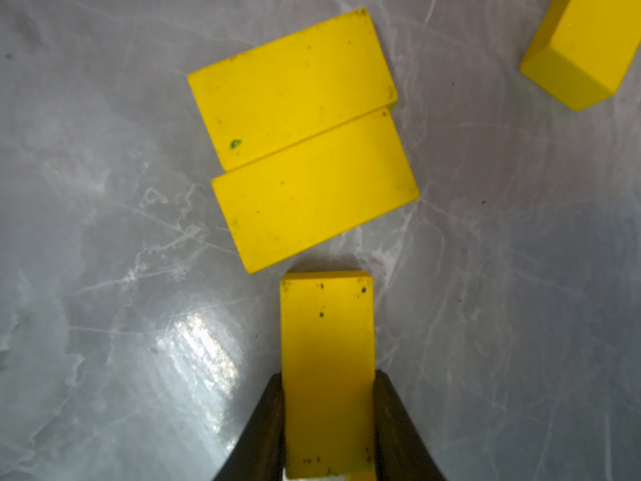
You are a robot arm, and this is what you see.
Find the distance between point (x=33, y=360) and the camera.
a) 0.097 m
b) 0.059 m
a) 0.097 m
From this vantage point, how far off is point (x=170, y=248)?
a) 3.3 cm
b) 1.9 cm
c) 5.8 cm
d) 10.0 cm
d) 10.0 cm
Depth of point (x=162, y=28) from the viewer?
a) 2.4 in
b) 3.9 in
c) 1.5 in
b) 3.9 in
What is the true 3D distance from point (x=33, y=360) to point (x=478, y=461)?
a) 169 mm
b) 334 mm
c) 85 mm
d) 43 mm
a) 169 mm
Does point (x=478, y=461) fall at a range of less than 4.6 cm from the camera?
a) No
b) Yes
a) No
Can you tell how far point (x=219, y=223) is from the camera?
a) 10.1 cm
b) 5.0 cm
a) 10.1 cm
